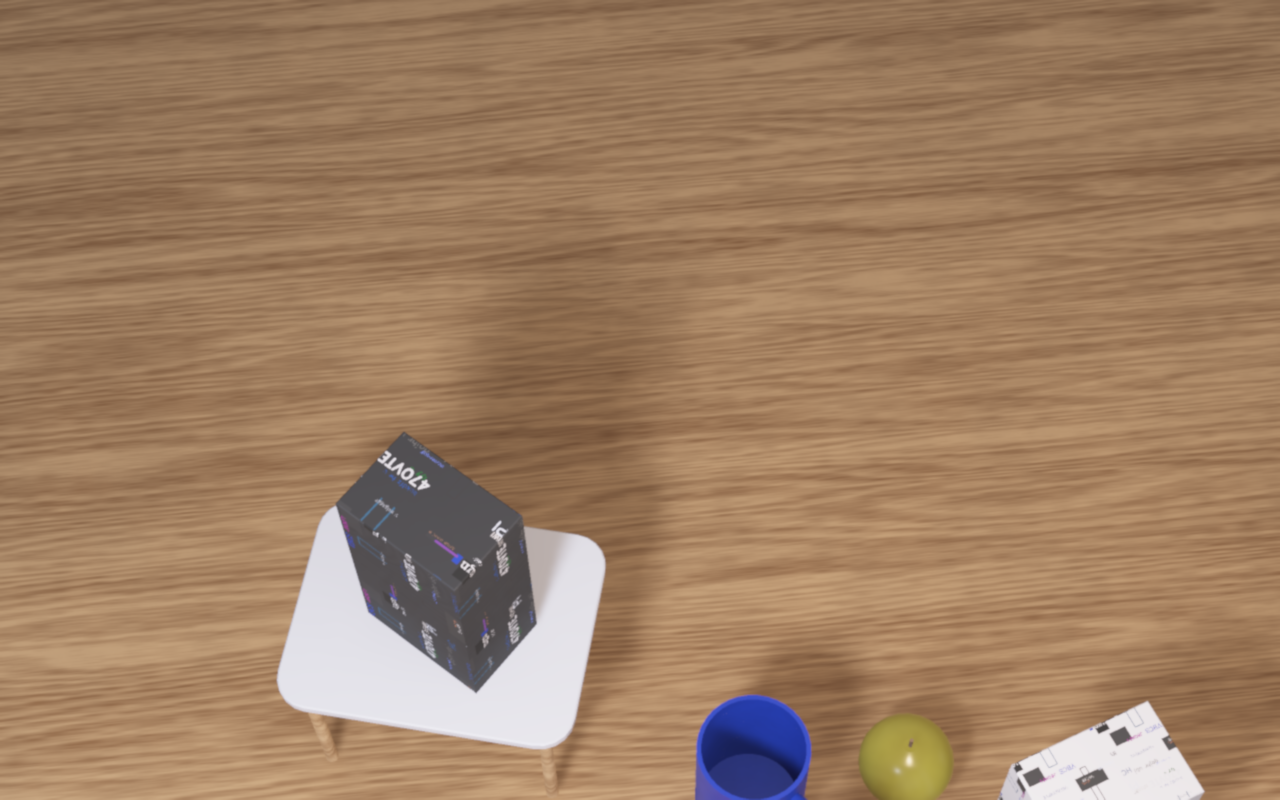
Query: Say the depth of point <620, 311>.
A: 1.7 metres
B: 0.9 metres
C: 0.4 metres
D: 3.3 metres
Result: A: 1.7 metres
Query: Say the depth of the box at <440, 560>.
A: 1.3 metres
B: 2.1 metres
Result: A: 1.3 metres
Query: Say the depth of point <1090, 743>.
A: 1.9 metres
B: 1.3 metres
C: 0.9 metres
Result: B: 1.3 metres
